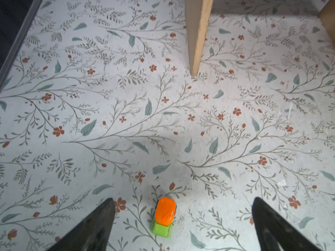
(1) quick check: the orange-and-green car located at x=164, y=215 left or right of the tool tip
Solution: left
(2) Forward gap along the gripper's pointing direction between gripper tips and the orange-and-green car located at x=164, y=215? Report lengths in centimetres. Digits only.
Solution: 5.3
